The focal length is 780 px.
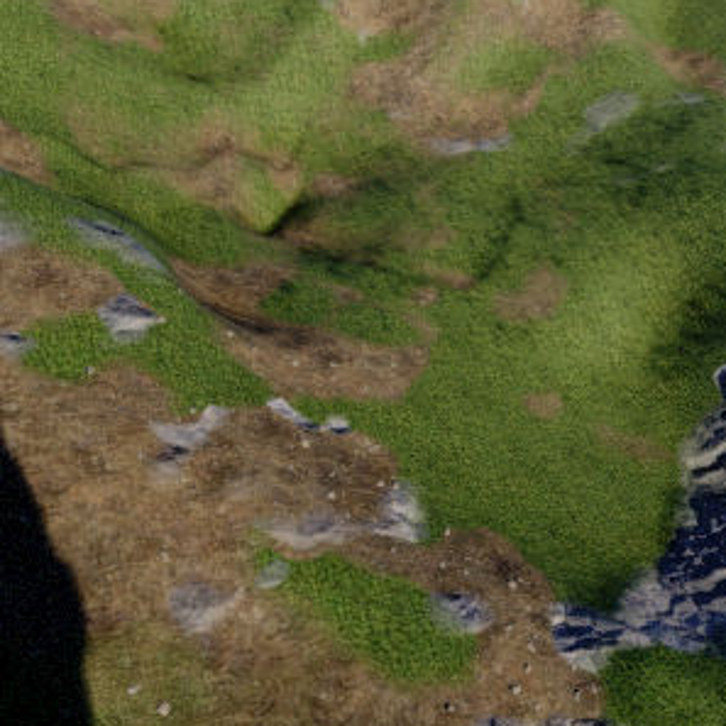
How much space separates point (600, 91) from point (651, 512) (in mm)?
27099

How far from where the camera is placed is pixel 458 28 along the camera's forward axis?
4579cm

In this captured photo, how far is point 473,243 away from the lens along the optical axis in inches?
1482

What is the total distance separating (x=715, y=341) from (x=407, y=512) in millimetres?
19102

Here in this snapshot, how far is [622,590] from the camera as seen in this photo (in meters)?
24.8

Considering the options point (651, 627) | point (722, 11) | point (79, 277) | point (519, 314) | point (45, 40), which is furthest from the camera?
point (722, 11)

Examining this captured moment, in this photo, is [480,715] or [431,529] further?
[431,529]

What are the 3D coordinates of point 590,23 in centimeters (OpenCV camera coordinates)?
(1401, -2086, 4761)

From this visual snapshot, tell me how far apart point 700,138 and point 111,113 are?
100 feet

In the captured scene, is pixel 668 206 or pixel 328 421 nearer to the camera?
pixel 328 421

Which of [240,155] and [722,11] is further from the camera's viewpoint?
[722,11]

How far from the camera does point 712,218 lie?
38.3m

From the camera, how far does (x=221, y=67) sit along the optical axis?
141 ft

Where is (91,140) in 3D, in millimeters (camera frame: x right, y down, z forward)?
(-12235, -10080, 35965)

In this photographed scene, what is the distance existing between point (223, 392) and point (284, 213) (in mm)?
18049

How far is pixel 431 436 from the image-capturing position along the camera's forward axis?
28.4 meters

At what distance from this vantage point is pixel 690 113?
43.9 meters

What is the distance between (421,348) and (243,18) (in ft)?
80.5

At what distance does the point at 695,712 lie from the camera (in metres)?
20.1

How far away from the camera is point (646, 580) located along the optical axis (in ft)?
84.3

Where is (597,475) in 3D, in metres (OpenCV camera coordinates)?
(9.11, 4.34, 29.91)

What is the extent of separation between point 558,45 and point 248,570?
39.4 m

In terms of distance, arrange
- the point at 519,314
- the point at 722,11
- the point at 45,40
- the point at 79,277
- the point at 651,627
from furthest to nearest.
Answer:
the point at 722,11, the point at 45,40, the point at 519,314, the point at 79,277, the point at 651,627
